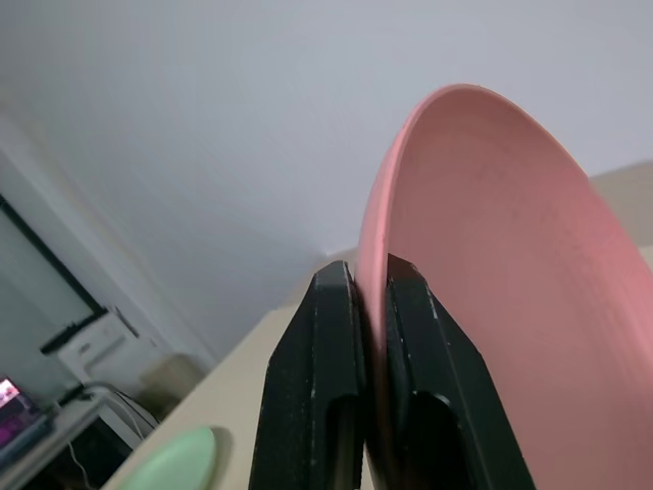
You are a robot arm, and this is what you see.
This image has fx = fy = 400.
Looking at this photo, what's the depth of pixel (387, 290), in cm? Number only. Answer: 7.5
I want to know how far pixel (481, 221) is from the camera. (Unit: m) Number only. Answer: 0.162
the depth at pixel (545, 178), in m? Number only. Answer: 0.184
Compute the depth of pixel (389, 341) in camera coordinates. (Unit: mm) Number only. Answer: 69
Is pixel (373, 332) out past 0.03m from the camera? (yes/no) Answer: Yes
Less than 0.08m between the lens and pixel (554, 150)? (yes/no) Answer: No
